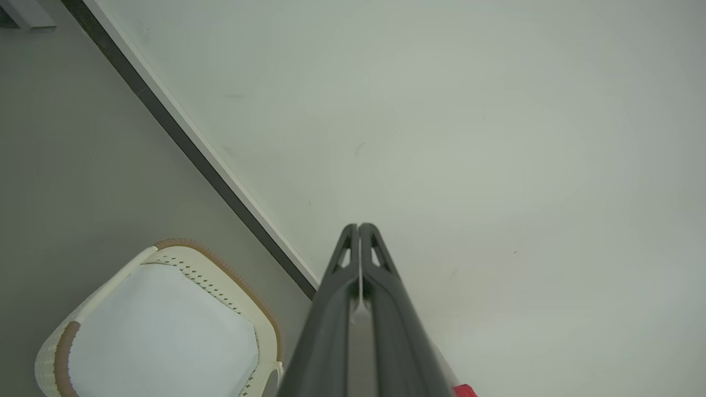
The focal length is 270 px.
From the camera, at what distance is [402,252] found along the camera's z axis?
0.70 metres

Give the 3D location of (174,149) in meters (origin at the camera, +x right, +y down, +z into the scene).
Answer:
(-0.407, -0.138, 0.602)

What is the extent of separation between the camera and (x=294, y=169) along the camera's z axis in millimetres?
609

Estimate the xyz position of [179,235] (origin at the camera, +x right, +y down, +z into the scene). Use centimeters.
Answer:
(-35.8, 5.2, 54.6)

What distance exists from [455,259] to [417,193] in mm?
223

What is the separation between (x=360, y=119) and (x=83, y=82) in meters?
0.51

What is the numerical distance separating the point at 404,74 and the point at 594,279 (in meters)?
0.70

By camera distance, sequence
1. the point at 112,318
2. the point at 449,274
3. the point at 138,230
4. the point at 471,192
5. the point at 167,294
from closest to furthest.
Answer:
the point at 112,318 → the point at 167,294 → the point at 138,230 → the point at 471,192 → the point at 449,274

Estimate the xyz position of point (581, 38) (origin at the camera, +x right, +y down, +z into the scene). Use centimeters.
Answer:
(36.5, -27.6, 41.3)

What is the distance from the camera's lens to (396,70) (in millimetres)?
474

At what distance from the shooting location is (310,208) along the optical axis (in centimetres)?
66.4

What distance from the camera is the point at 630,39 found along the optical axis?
0.40 m

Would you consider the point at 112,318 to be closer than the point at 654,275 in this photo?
Yes

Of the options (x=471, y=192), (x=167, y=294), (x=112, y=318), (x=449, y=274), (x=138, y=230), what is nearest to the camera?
(x=112, y=318)

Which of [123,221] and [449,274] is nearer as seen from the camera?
[123,221]

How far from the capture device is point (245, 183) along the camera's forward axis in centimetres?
64.7

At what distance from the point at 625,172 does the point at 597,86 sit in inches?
7.81

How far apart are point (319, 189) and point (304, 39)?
301 mm

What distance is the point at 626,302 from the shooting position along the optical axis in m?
0.69

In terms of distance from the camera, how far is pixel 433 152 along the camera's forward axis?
547 millimetres

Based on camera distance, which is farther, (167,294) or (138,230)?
(138,230)

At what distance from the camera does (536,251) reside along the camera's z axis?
2.124ft

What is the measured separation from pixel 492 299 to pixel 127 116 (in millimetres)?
985
